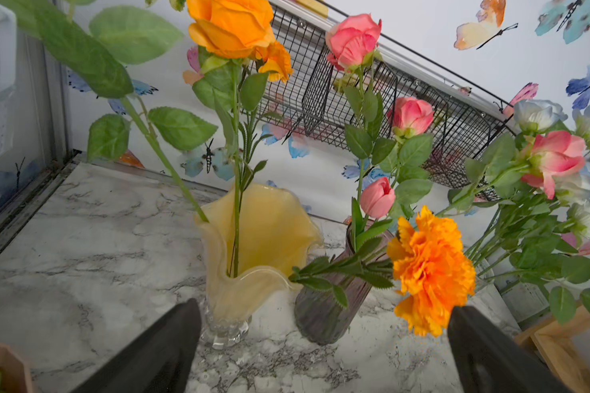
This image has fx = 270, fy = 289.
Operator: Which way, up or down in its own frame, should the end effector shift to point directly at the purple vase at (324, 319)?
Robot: down
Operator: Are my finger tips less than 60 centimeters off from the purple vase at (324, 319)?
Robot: yes
